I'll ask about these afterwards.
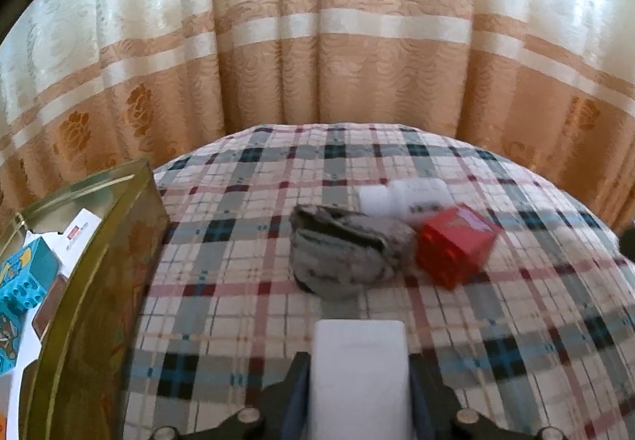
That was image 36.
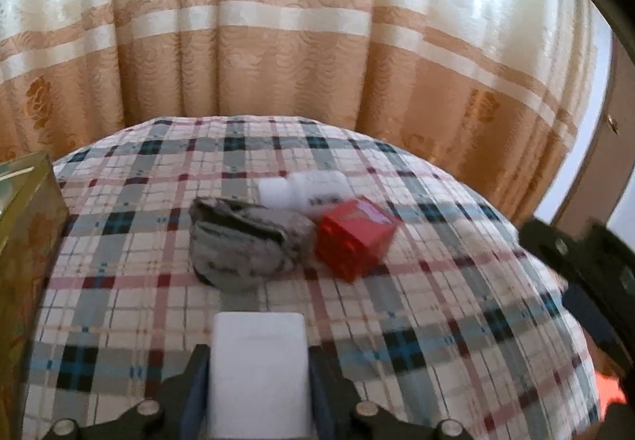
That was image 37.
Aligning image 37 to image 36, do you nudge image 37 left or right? Right
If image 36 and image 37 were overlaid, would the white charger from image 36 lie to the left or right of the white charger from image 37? Right
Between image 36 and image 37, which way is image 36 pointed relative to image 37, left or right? Left
